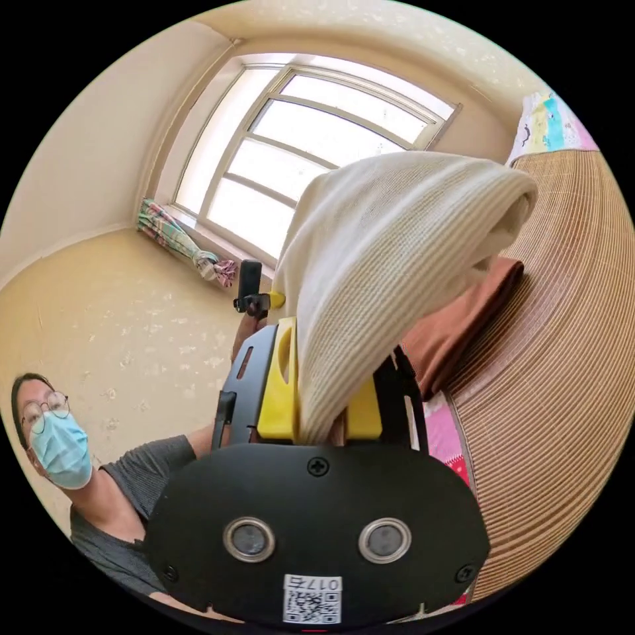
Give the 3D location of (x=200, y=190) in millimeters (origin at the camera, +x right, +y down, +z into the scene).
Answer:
(-1123, -1269, 1274)

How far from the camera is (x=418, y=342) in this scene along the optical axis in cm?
42.5

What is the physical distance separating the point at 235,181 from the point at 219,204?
256 mm

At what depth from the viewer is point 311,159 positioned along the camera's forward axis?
101.8cm

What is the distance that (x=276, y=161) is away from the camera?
1.063m

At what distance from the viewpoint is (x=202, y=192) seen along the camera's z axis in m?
1.280

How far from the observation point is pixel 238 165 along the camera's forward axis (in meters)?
1.113

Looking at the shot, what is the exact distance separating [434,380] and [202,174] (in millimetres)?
2197

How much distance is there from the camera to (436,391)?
1.060 ft

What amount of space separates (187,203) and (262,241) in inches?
40.59

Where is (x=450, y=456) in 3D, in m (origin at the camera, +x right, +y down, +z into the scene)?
(0.224, 0.222, 0.216)

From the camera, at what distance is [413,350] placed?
1.432 feet

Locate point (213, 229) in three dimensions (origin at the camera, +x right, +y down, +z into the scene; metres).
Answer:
(-0.934, -0.848, 1.382)

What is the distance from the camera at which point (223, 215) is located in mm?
1335

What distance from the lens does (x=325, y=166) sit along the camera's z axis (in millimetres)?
1029
